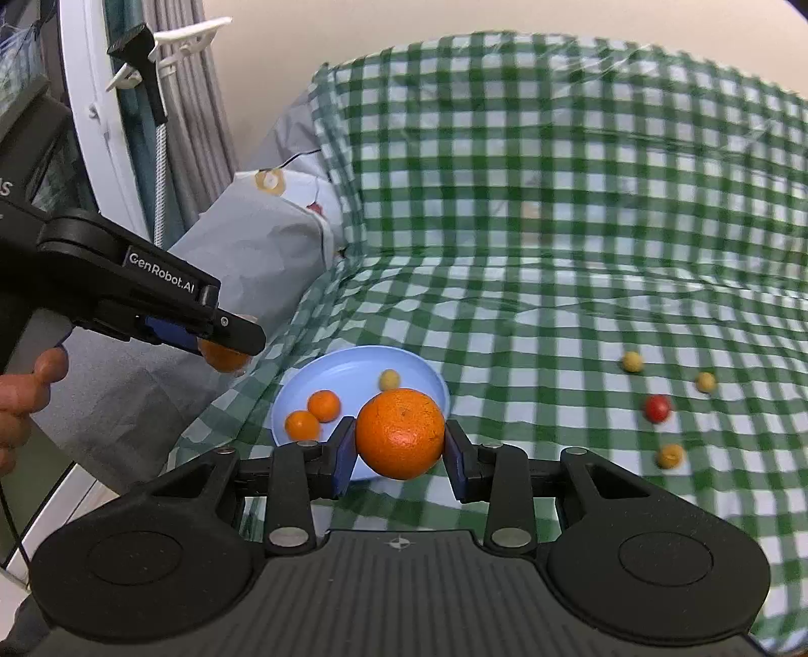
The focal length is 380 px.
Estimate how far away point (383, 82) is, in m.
0.593
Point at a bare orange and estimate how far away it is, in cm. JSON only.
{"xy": [301, 425], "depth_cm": 37.2}
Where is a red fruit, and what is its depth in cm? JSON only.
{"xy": [657, 407], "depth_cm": 33.9}
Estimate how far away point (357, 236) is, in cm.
67.2
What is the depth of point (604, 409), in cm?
37.5
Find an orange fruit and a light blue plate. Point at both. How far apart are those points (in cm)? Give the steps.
Orange fruit: pixel (399, 427), depth ≈ 11.7 cm
Light blue plate: pixel (349, 373), depth ≈ 46.4 cm
Gap in the image plane ≈ 6.5 cm
Depth gap = 46.4 - 11.7 = 34.7 cm
Total distance = sqrt(gap in the image plane^2 + depth gap^2) = sqrt(6.5^2 + 34.7^2) = 35.3 cm
